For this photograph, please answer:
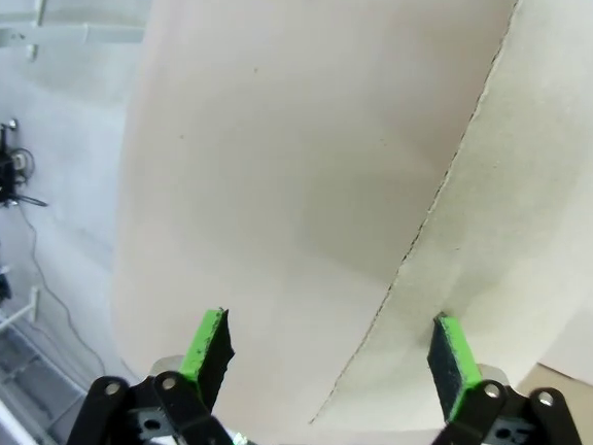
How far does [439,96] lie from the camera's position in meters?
0.244

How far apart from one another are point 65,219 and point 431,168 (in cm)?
209.8

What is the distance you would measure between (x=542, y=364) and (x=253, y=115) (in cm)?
34.4

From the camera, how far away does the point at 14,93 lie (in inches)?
66.48

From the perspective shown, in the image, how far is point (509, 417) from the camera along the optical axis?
85mm

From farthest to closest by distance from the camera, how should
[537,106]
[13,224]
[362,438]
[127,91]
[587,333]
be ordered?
[13,224], [127,91], [362,438], [587,333], [537,106]

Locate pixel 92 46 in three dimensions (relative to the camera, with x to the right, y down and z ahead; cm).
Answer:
(-93.3, -80.5, 139.6)

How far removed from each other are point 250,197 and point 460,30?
21.9 centimetres

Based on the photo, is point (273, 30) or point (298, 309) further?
point (298, 309)

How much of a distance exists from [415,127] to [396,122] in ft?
0.047

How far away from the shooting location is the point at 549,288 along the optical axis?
150 mm

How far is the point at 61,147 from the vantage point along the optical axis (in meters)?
1.655

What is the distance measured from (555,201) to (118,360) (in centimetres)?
252.2

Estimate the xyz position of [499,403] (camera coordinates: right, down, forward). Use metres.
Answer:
(0.058, 0.051, 0.086)

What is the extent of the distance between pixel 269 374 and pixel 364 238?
0.205 meters

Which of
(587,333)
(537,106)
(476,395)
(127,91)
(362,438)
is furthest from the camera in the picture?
(127,91)

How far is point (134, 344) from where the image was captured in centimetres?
47.5

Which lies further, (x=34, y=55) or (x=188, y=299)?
(x=34, y=55)

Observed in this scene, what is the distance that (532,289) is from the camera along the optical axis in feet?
0.491

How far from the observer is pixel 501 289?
149 millimetres

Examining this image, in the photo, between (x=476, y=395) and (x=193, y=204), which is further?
(x=193, y=204)

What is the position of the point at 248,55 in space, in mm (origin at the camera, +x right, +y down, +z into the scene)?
(-39, -136, 281)

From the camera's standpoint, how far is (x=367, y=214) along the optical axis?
29.5 centimetres
